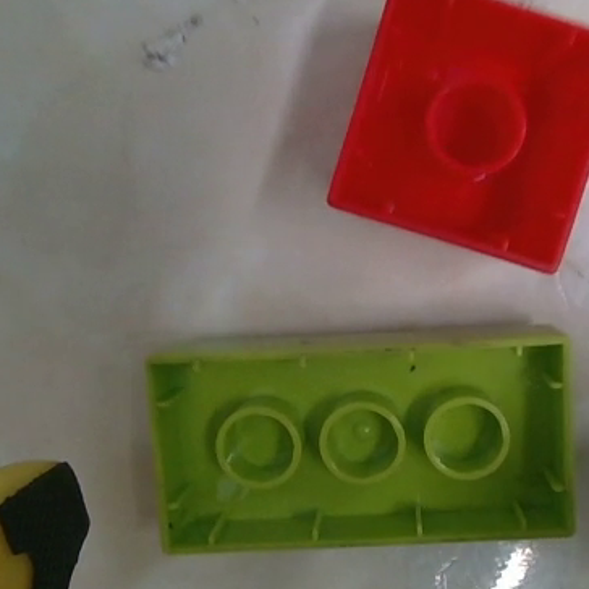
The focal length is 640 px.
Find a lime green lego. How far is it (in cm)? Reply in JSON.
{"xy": [392, 439], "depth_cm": 10.3}
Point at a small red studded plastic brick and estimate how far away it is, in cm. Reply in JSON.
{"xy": [486, 96], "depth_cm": 8.4}
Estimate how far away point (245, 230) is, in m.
0.107
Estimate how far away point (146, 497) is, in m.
0.112
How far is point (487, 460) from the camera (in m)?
0.103
